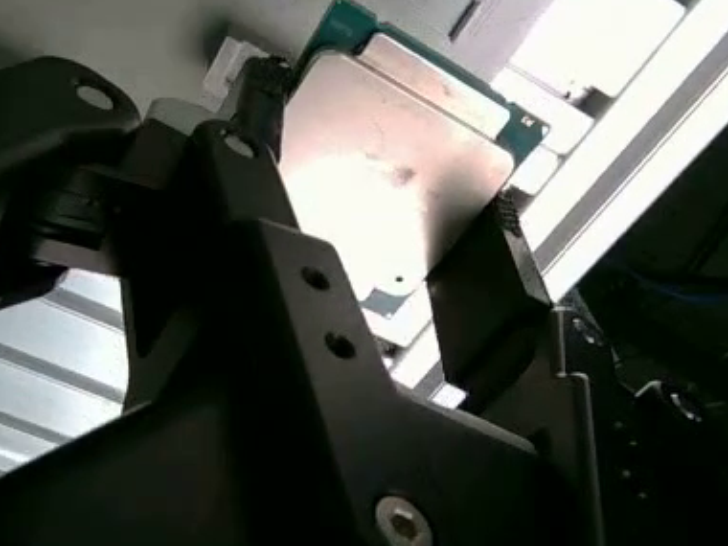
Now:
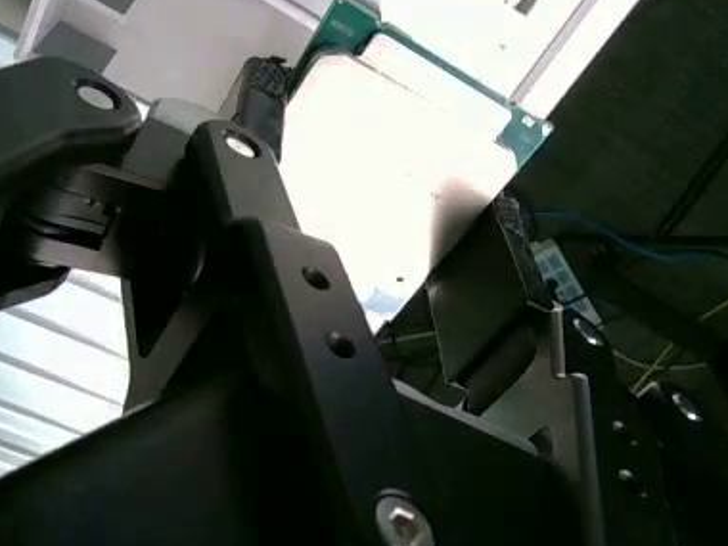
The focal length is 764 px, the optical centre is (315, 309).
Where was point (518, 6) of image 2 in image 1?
[587, 108]
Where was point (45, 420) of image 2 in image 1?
out of view
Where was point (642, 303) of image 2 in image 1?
[662, 341]
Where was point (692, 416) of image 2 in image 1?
on the gripper
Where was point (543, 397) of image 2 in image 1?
on the gripper
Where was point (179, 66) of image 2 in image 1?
hidden
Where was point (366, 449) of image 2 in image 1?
on the gripper
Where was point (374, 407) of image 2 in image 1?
on the gripper
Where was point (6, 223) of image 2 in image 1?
on the gripper
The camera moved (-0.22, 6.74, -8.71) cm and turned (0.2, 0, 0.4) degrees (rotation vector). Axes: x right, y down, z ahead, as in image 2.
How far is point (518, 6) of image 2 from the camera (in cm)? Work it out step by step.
In image 1: (587, 108)
Lens distortion: small
Corrected for the turn = (587, 108) rotated by (-0.2, 0, -0.4) degrees = (585, 109)
Disparity in y = 109 - 6 = 103 px
Pixels from centre = 109 - 309 = -200 px
Depth = (focal length * move down - pixels from centre * move ahead) / disparity = (764 * 6.74 - (-200) * (-8.71)) / 103 = (5149.36 - 1742) / 103 = 3407.36 / 103 = 33.1 cm
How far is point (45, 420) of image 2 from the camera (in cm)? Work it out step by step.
In image 1: out of view, so can't triangulate
Depth: about 49.4 cm
